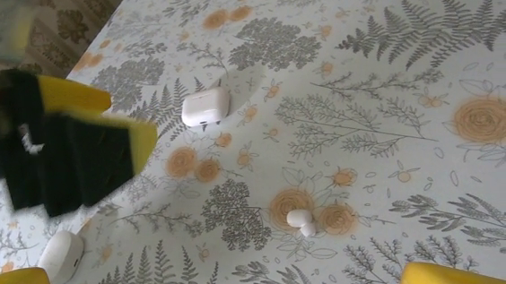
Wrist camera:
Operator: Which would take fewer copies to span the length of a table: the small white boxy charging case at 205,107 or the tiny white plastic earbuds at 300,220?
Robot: the small white boxy charging case
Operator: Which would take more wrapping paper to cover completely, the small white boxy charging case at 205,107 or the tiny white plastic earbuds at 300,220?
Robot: the small white boxy charging case
